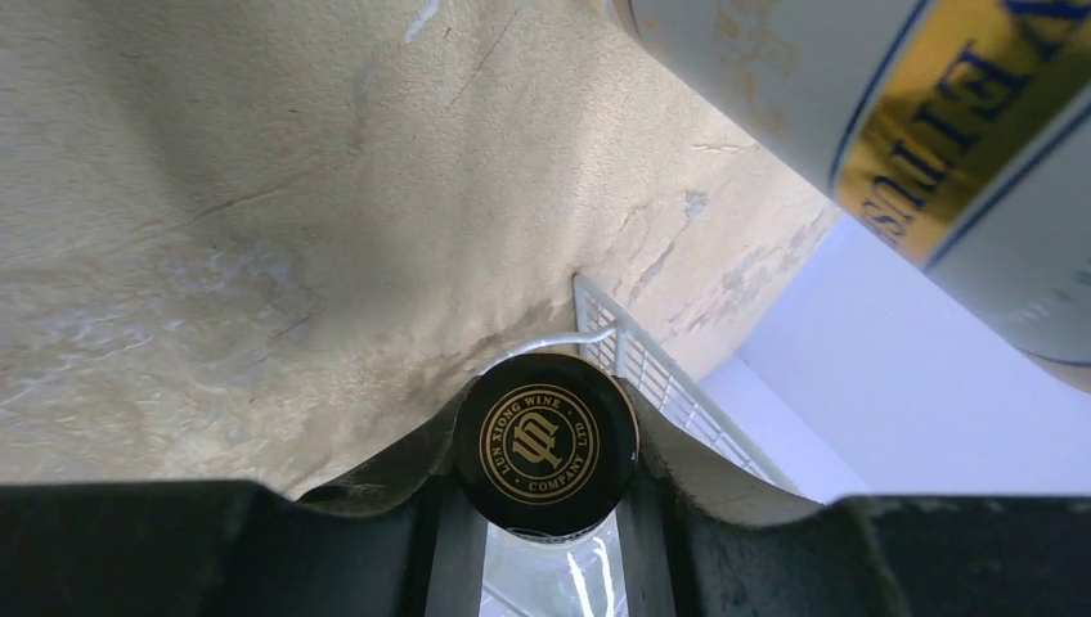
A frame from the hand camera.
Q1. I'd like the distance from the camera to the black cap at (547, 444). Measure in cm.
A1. Maybe 9.3cm.

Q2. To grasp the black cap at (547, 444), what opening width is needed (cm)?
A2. About 3.1cm across.

